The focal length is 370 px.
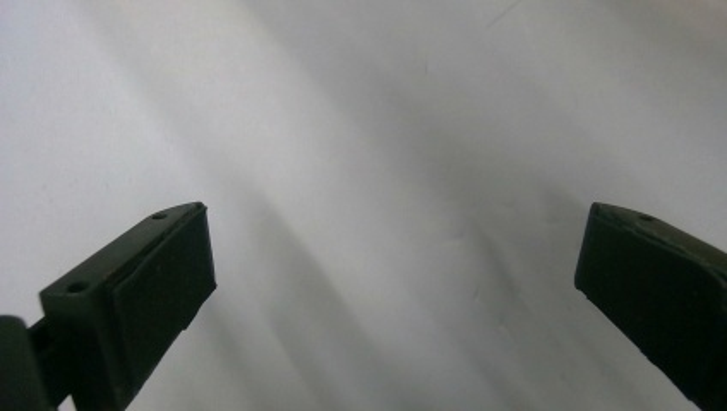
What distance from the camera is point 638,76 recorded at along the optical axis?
0.131m

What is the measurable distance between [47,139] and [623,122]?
7.94 inches

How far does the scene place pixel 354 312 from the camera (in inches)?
4.48

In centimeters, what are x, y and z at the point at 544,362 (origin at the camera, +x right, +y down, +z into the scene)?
(5.3, 4.6, 10.8)

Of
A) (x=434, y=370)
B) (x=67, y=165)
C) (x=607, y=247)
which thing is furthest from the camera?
(x=67, y=165)

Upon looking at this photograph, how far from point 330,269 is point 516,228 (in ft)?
0.199

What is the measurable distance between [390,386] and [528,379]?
0.132ft

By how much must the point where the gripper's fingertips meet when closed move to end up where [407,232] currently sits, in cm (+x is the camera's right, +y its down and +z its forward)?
(0.5, 0.2, 0.7)

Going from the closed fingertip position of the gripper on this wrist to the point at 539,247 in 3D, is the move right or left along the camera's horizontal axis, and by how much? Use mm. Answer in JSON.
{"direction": "right", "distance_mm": 47}

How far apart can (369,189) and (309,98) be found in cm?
4.0

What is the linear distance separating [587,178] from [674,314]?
0.064 meters

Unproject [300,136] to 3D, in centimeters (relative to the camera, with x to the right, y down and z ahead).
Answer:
(-2.1, -2.4, 12.9)

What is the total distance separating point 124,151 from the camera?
0.426ft

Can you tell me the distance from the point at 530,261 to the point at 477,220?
0.067 feet

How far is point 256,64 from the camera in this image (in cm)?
13.7

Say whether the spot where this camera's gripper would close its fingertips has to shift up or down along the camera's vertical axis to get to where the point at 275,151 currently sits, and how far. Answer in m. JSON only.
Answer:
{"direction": "up", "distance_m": 0.025}

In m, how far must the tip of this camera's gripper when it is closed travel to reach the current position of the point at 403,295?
0.022

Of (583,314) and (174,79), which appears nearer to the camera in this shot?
(583,314)

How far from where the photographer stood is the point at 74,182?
0.418ft

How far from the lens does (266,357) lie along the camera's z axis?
11.1 cm

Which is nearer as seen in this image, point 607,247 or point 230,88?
point 607,247

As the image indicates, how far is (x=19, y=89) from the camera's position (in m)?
0.138

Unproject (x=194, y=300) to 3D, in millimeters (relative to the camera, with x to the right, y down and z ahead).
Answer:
(-37, 21, 83)

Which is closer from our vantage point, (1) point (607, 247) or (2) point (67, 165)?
(1) point (607, 247)

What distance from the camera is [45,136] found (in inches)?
5.21

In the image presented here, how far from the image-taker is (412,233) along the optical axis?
119mm

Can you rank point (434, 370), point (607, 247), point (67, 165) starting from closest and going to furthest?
point (607, 247)
point (434, 370)
point (67, 165)
